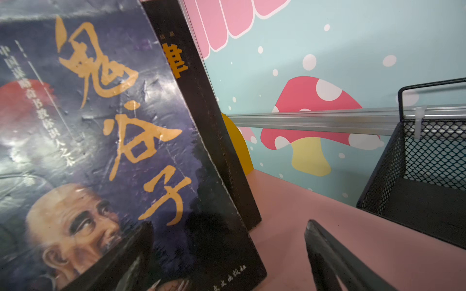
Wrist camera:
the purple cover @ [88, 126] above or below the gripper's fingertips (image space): above
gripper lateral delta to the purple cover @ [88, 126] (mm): left 79
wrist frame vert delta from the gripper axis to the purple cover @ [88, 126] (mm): up 55
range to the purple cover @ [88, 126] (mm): 90
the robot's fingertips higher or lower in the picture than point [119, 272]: higher
